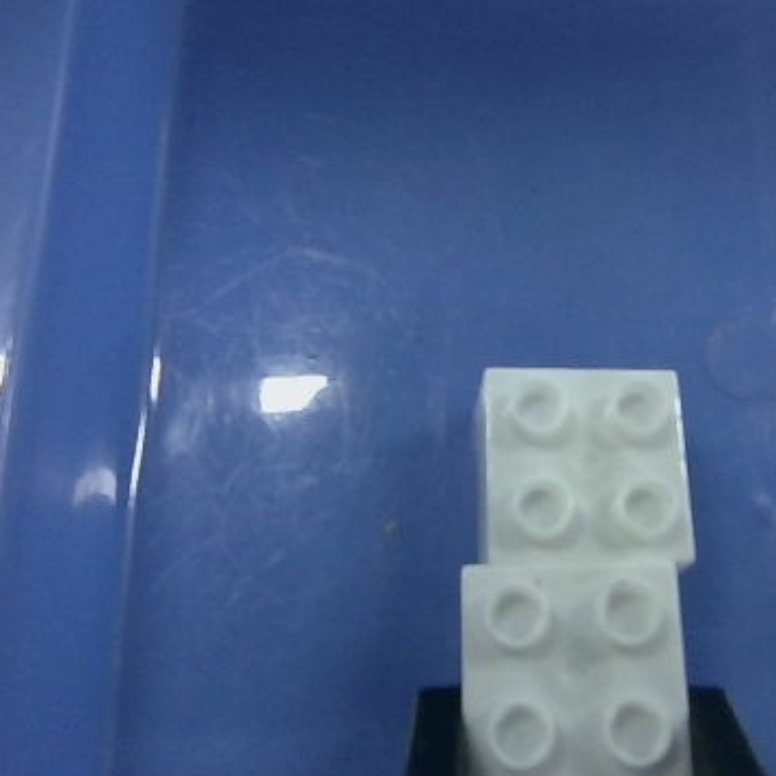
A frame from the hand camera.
What's the minimum gripper opening that fits around the tiny white square plastic brick at [582, 448]? Measure in cm.
~3.2 centimetres

Give me the range from the camera to the tiny white square plastic brick at [582, 448]. Measure in cm.
~15.8 centimetres

